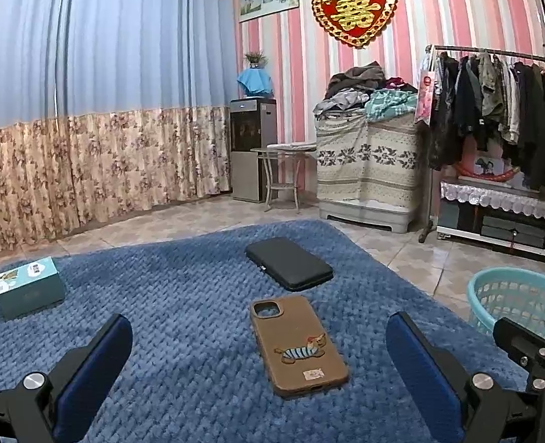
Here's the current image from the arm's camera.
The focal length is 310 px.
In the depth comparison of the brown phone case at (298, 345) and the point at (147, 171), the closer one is the brown phone case at (298, 345).
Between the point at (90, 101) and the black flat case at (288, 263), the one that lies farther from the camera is the point at (90, 101).
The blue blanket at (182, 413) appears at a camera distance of 22.3 centimeters.
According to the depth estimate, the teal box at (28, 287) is 33.4 centimeters from the camera.
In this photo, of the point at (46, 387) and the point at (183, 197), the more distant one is the point at (183, 197).
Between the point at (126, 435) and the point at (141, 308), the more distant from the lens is the point at (141, 308).
